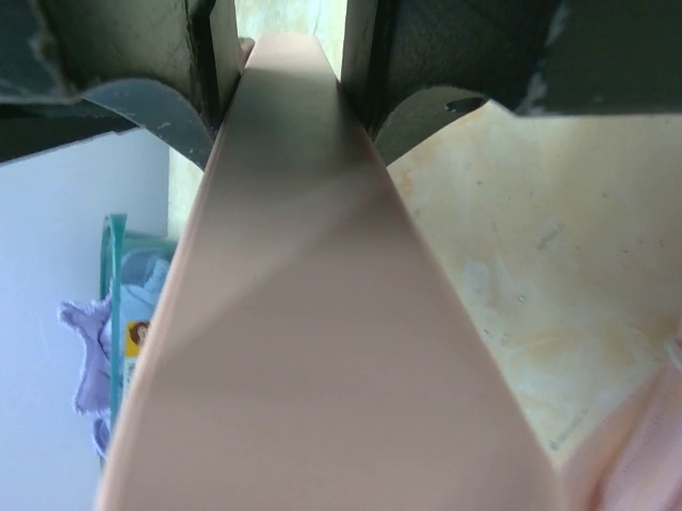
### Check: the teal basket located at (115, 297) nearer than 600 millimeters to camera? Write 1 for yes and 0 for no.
1

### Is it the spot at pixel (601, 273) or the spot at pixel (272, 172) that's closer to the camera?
the spot at pixel (272, 172)

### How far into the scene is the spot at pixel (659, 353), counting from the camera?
Close to 123 millimeters.

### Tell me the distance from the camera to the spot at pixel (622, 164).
The spot at pixel (622, 164) sits about 130 millimeters away.

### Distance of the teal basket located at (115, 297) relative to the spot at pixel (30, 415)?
~326 millimeters

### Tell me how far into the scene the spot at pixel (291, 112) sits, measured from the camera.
It's roughly 97 millimeters from the lens.

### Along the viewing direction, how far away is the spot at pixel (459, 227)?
Close to 178 millimeters.

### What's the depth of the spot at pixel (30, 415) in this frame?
It's about 633 millimeters away.

